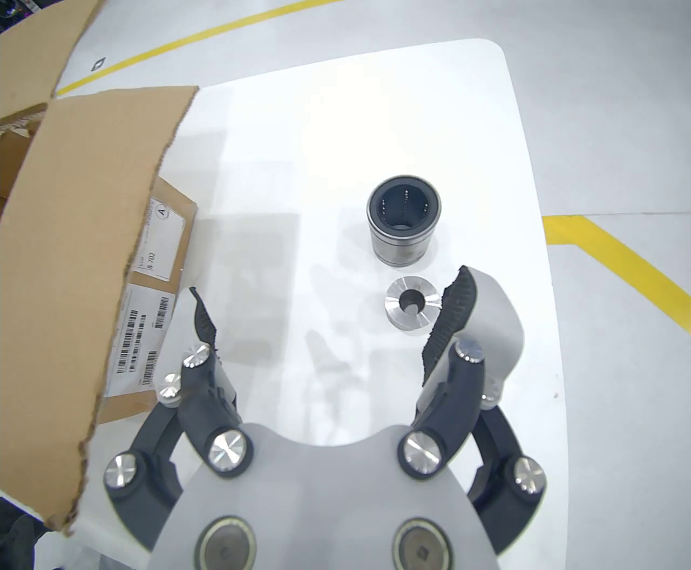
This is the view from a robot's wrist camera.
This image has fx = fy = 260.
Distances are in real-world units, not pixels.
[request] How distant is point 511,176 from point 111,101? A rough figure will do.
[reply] 31cm.
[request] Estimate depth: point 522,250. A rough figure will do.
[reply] 21cm.
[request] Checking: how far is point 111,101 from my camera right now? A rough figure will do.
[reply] 14cm.
